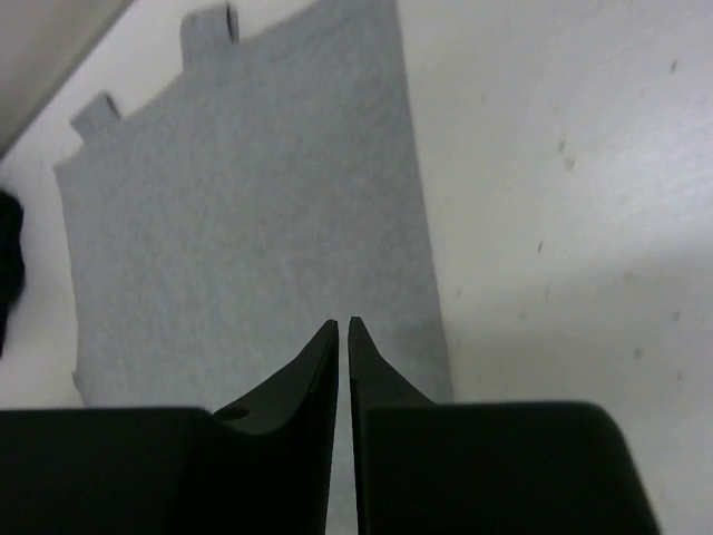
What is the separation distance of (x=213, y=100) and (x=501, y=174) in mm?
205

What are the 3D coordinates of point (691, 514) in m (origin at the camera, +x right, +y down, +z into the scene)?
(0.124, 0.091, 0.162)

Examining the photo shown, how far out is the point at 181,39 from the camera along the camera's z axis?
0.31 m

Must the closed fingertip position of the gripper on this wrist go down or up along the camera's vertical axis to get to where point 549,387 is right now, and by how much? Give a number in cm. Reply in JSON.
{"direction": "down", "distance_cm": 3.0}

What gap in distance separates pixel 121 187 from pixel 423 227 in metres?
0.28

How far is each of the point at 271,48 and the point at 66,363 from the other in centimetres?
37.7

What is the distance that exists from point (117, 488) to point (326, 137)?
233 mm

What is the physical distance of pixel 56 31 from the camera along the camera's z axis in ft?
1.27

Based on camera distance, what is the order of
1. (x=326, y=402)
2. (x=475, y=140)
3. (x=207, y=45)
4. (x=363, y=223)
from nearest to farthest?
(x=326, y=402)
(x=475, y=140)
(x=363, y=223)
(x=207, y=45)

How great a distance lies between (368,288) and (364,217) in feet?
0.12

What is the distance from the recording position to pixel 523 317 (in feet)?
0.63

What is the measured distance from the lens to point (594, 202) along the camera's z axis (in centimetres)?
17.4

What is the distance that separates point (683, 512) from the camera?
16.3 cm

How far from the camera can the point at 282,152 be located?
26.4 cm

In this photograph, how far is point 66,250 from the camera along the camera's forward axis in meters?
0.43

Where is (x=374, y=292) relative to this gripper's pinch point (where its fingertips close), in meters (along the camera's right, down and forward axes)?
(0.014, -0.008, 0.084)

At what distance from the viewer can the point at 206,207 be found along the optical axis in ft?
1.00

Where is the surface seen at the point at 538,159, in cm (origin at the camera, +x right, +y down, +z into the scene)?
(7.6, -4.7, 18.5)

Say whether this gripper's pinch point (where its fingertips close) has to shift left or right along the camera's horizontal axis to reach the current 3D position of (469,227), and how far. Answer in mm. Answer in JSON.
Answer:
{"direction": "right", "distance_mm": 56}

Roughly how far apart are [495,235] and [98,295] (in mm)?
360

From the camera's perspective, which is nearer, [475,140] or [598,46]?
[598,46]

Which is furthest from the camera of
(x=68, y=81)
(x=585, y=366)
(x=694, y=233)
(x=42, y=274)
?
(x=42, y=274)

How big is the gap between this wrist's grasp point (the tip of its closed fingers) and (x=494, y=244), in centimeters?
8.7

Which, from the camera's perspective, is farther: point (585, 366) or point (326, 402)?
point (585, 366)

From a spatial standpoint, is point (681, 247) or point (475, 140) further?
point (475, 140)

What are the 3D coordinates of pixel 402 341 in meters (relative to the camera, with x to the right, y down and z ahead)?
(0.023, 0.036, 0.225)

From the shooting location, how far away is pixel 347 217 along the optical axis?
240mm
